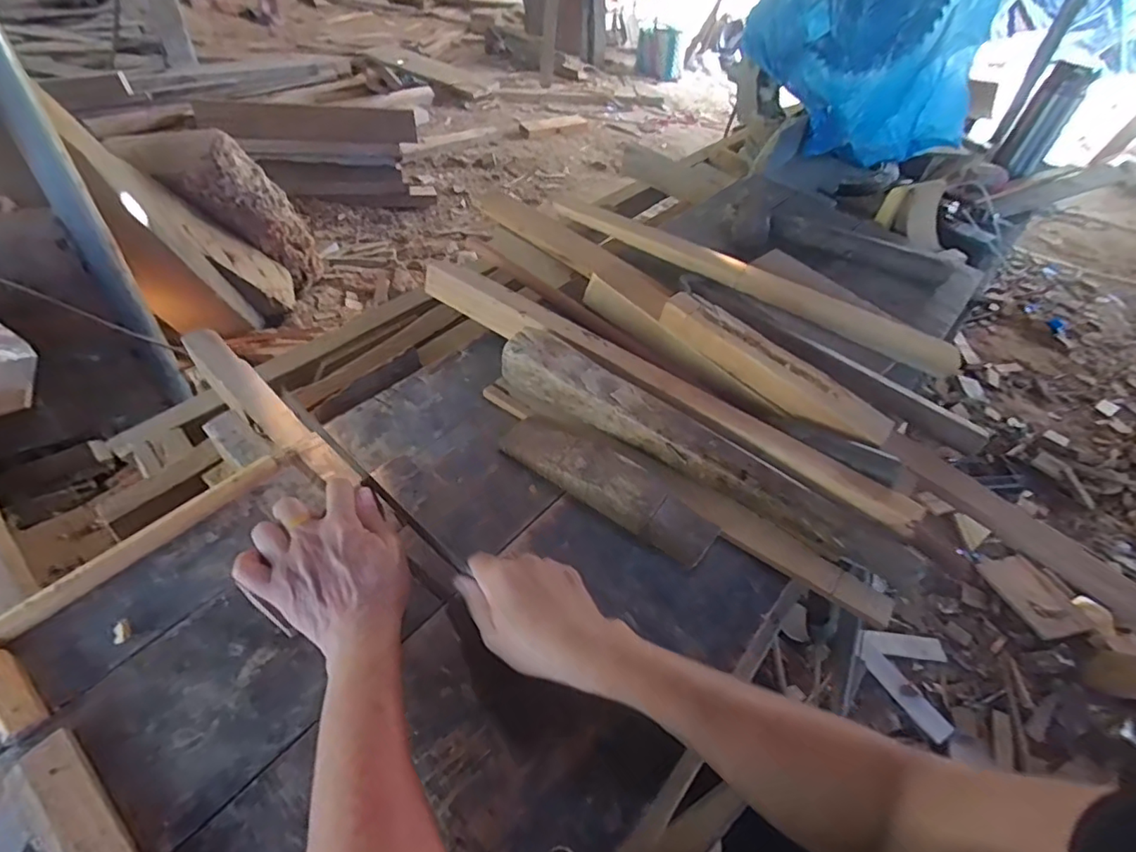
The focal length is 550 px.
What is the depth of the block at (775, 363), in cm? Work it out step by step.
Endpoints: (663, 305), (882, 444)
Physical size ≈ 27.2 cm
Apparent size = √((882 - 663)² + (444 - 305)²) = 259 px
Distance from the camera = focal length · physical size / apparent size = 550 · 27.2 / 259 = 57.8 cm
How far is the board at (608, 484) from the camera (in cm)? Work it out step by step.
Endpoints: (514, 425), (709, 548)
Physical size ≈ 20.9 cm
Apparent size = √((709 - 514)² + (548 - 425)²) = 231 px
Distance from the camera = focal length · physical size / apparent size = 550 · 20.9 / 231 = 49.8 cm
